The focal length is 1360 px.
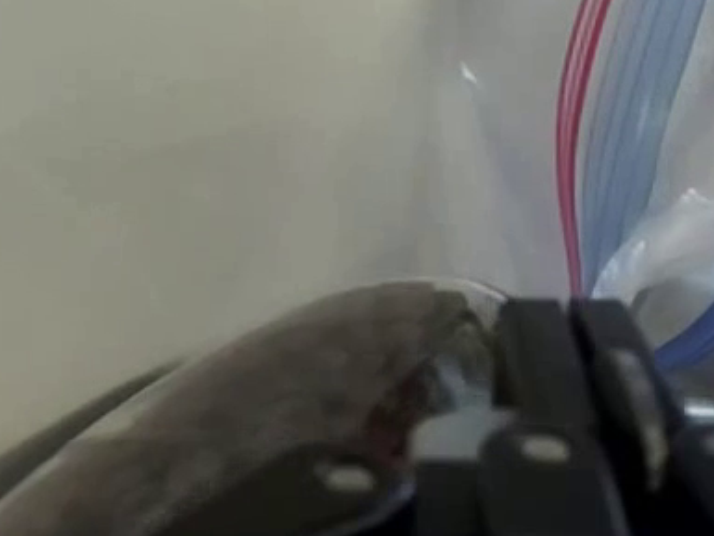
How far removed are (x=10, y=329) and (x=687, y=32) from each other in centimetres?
16.0

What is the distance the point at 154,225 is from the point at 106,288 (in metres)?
0.02

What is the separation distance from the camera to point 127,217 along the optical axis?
0.26 m

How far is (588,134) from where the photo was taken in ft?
1.04

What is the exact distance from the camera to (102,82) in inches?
9.75

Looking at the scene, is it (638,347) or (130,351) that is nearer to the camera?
(638,347)

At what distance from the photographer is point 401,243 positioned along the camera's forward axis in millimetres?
351

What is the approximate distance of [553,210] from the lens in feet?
1.11

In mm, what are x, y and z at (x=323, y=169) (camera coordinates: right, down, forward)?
(-8, -23, 313)

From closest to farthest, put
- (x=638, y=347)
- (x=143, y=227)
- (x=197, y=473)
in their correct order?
(x=638, y=347) → (x=197, y=473) → (x=143, y=227)

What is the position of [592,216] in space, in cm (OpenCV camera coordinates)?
(5.5, -1.2, 32.3)

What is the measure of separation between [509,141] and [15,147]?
149mm

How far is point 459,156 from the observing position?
14.13 inches

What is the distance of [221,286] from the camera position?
29.3 centimetres

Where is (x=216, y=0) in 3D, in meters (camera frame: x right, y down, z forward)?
(-0.028, -0.053, 0.268)

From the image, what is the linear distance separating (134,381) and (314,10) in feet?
0.29

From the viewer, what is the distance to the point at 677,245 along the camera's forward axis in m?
0.32

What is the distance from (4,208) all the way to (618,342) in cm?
12.4

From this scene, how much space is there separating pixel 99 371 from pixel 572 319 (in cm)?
13.2

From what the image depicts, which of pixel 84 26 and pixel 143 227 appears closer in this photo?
pixel 84 26

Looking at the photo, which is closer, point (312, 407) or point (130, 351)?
point (312, 407)

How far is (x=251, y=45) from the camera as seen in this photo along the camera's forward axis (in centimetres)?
28.0

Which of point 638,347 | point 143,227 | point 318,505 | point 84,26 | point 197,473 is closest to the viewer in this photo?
point 318,505
